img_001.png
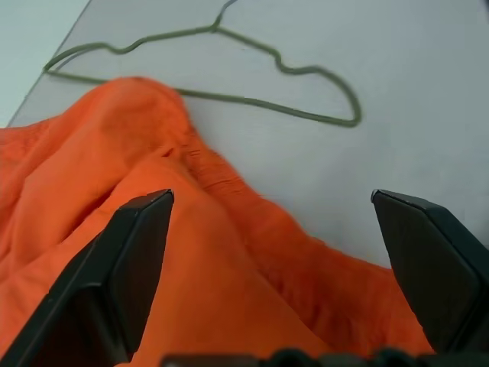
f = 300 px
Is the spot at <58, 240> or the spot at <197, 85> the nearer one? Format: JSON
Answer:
{"value": "spot at <58, 240>"}
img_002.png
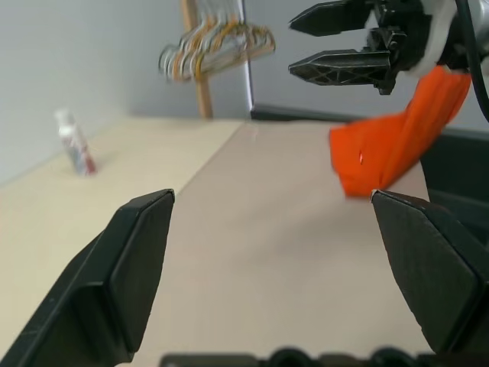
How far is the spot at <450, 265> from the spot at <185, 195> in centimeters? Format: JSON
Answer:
{"value_cm": 47.0}
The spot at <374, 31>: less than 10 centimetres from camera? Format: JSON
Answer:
{"value": false}
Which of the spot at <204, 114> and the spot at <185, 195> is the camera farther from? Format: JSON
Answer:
{"value": "spot at <204, 114>"}
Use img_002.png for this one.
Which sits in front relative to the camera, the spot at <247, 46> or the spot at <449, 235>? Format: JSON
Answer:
{"value": "spot at <449, 235>"}
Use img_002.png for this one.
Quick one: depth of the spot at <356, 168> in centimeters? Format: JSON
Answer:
{"value_cm": 51.0}
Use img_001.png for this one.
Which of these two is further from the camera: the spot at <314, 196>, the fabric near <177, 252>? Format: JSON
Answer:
{"value": "spot at <314, 196>"}
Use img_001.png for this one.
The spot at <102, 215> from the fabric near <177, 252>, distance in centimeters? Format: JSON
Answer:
{"value_cm": 4.6}
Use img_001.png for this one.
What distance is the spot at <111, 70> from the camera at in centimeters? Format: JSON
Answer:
{"value_cm": 29.0}
